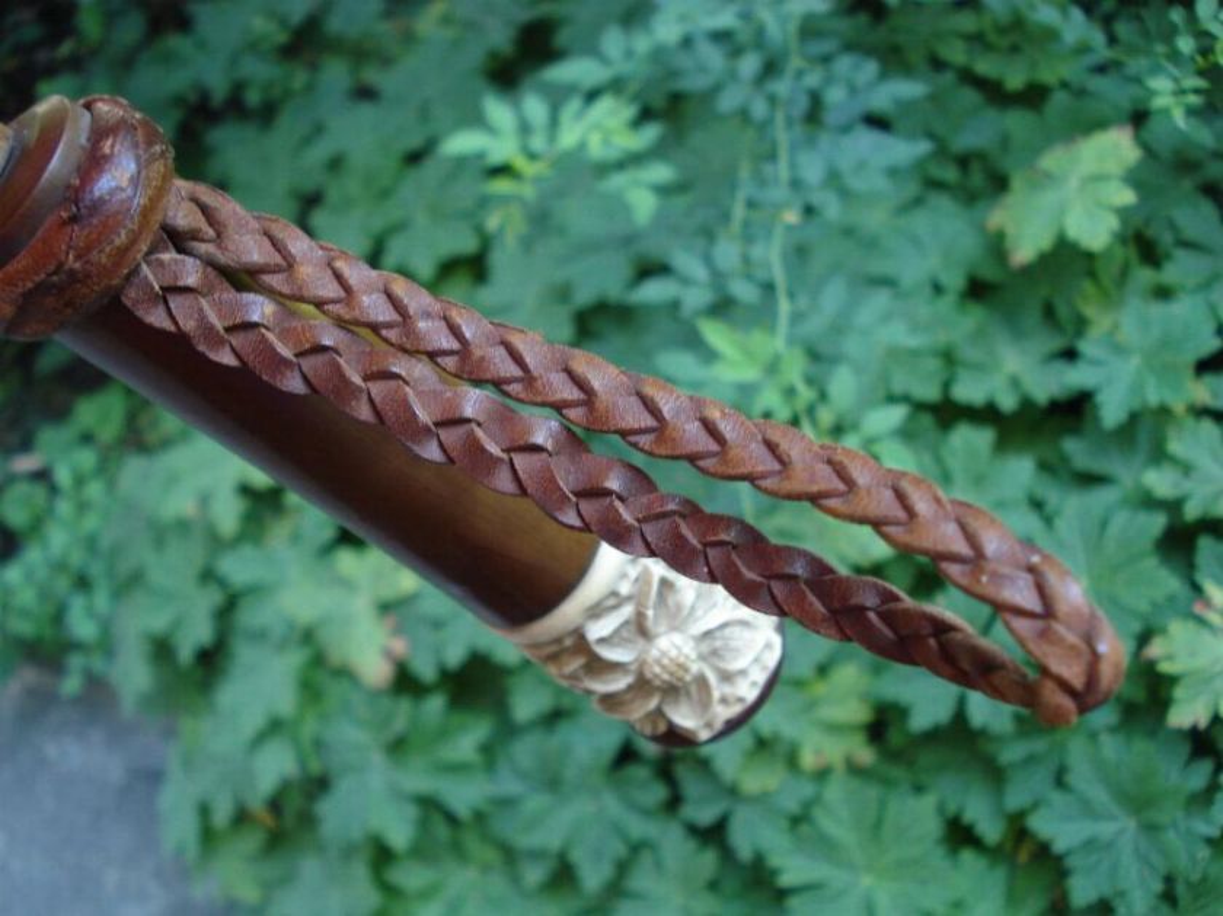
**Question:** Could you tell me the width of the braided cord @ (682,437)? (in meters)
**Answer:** 0.008 m

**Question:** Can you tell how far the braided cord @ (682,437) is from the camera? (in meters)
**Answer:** 0.302 m

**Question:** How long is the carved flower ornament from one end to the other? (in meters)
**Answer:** 0.044 m

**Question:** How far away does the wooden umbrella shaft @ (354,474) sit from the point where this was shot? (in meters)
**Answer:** 0.327 m

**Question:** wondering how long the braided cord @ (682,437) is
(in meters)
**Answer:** 0.153 m

